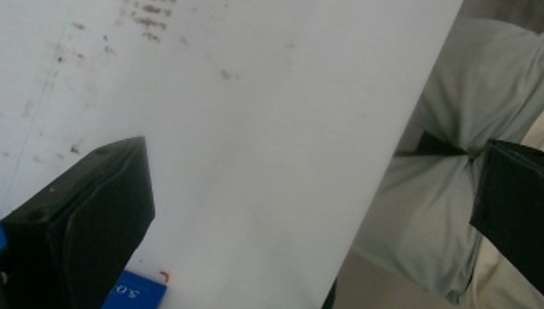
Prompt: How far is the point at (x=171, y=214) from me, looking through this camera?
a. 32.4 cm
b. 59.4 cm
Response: a. 32.4 cm

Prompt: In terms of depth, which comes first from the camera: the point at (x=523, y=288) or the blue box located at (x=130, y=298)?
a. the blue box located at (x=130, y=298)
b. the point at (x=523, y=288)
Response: a. the blue box located at (x=130, y=298)

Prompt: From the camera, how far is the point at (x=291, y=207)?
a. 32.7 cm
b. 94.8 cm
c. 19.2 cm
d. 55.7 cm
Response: a. 32.7 cm

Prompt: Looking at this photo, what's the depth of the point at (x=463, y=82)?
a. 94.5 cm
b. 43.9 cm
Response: b. 43.9 cm

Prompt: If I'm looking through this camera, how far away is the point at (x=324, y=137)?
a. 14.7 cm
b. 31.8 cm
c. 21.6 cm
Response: b. 31.8 cm

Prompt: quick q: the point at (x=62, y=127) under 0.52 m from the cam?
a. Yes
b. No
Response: a. Yes

